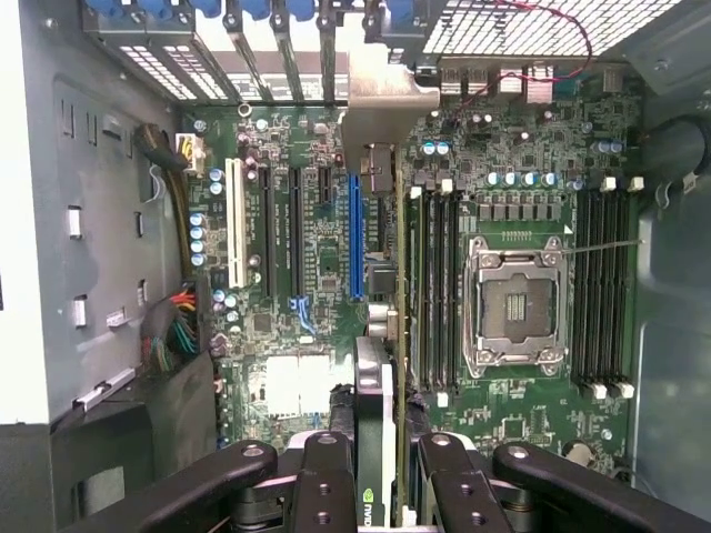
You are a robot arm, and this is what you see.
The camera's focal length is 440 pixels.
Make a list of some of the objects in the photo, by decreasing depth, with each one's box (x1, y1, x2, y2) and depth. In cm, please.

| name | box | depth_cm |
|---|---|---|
| black memory slot | [572, 191, 591, 385] | 31.7 |
| silver CPU socket | [462, 237, 568, 379] | 31.6 |
| black memory slot | [614, 194, 631, 381] | 31.4 |
| black memory slot | [447, 194, 460, 389] | 31.4 |
| green computer motherboard | [190, 80, 641, 471] | 30.5 |
| black memory slot | [431, 195, 447, 390] | 30.5 |
| black memory slot | [404, 204, 419, 383] | 30.4 |
| black memory slot | [417, 194, 432, 390] | 30.2 |
| blue expansion slot | [348, 173, 364, 299] | 30.2 |
| black memory slot | [289, 168, 304, 296] | 30.1 |
| black memory slot | [259, 168, 277, 298] | 30.0 |
| black memory slot | [318, 168, 333, 204] | 29.9 |

